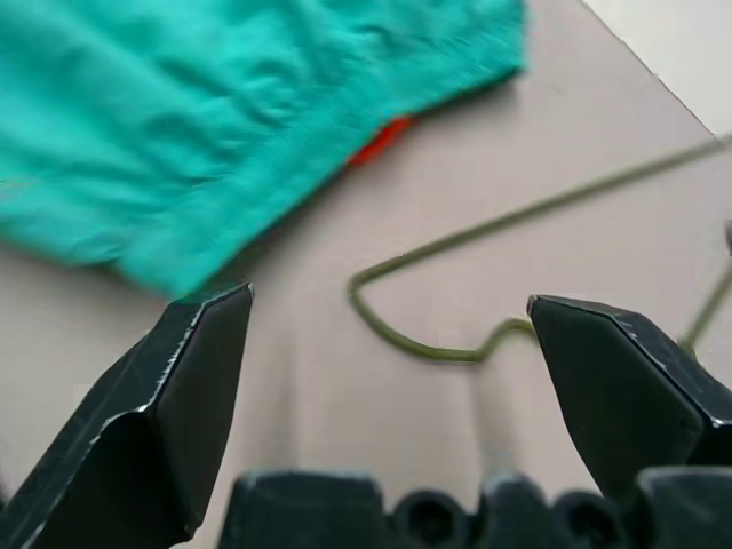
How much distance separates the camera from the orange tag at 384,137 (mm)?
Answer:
195
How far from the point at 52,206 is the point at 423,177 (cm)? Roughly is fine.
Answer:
14
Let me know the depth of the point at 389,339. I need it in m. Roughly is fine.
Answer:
0.17
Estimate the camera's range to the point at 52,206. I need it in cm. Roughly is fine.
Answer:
14
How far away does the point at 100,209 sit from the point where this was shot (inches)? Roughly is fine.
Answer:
6
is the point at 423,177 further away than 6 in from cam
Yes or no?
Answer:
yes
